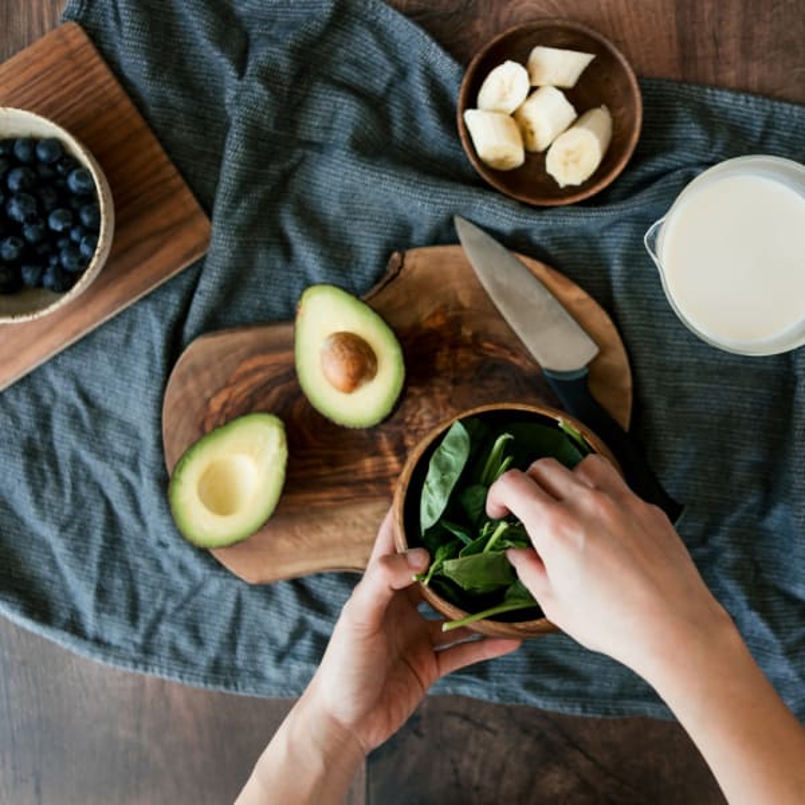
the avocado half located at (346, 357) physical width (mm): 73
the sliced banana in bowl located at (549, 112) physical width (mm): 131
the banana chunk located at (580, 148) physical width (mm): 35
the small wooden bowl located at (413, 497) physical width (mm): 144
the kitchen knife located at (556, 350) physical width (mm): 37
